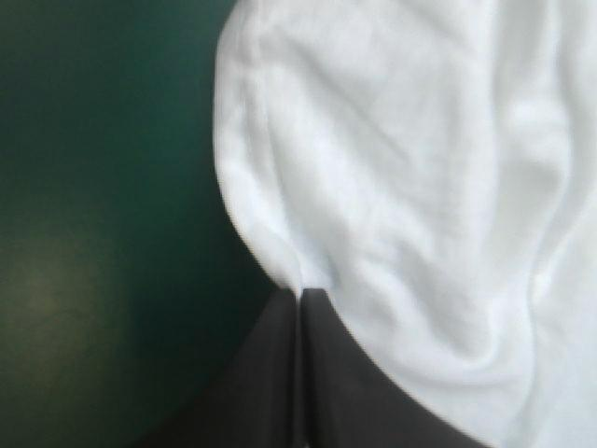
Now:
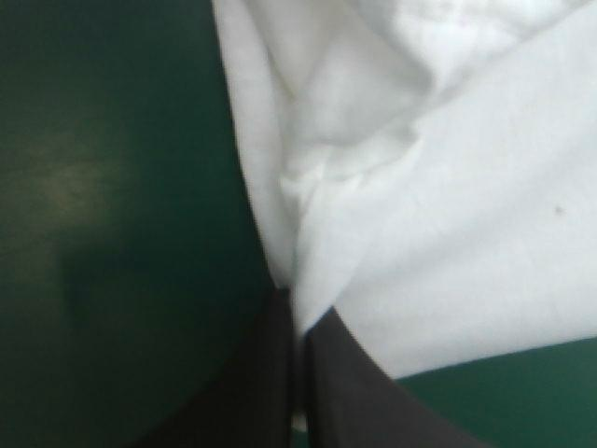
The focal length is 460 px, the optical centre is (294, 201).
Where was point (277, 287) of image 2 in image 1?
moved
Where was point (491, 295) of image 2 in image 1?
out of view
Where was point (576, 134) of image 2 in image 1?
out of view
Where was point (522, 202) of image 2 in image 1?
out of view
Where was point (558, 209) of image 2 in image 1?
out of view
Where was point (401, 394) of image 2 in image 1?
on the gripper
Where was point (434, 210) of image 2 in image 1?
out of view
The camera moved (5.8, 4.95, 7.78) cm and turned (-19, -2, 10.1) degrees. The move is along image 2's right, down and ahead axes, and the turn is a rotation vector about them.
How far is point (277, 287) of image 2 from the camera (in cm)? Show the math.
Match in image 1: it moved, so can't triangulate
Depth by eye ≈ 11.0 cm
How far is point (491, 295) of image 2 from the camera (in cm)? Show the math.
Match in image 1: out of view, so can't triangulate
Depth by eye ≈ 11.9 cm
